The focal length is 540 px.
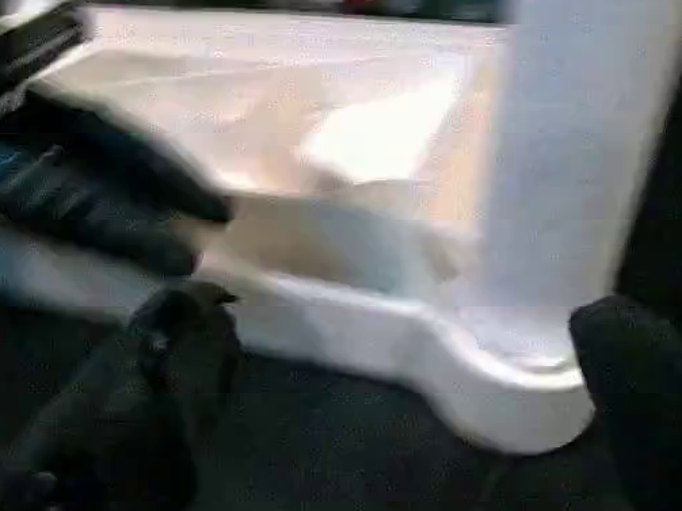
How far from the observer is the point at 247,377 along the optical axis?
21.8 cm

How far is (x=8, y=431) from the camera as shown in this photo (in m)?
0.197

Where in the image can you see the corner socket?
(513, 385)

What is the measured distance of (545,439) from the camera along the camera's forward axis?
7.02 inches

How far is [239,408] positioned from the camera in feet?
0.674

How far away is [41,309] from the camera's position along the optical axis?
0.253m
